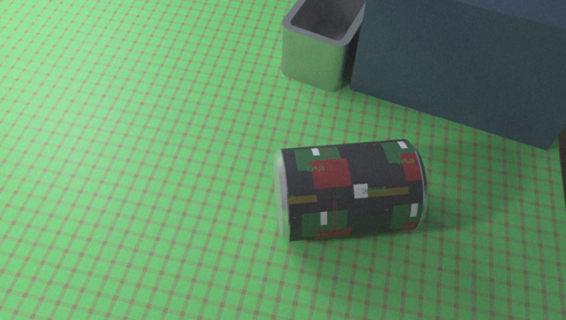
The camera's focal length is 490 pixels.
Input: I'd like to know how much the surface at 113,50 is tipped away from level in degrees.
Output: 0 degrees
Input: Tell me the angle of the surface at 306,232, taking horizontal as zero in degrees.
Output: 83 degrees
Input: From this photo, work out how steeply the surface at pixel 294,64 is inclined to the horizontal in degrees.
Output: 90 degrees
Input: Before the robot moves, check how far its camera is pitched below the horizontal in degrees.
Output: 56 degrees
